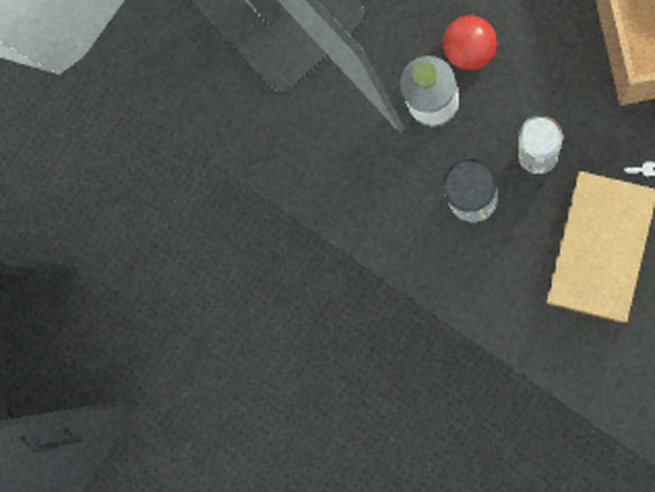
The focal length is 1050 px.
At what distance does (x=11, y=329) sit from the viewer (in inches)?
86.19

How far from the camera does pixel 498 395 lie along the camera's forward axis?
6.592ft

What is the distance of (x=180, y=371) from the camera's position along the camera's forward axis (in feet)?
6.963

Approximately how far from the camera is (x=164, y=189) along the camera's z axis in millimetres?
2161

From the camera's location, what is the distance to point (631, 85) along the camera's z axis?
1.264 m

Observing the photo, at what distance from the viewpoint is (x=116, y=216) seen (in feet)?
7.129
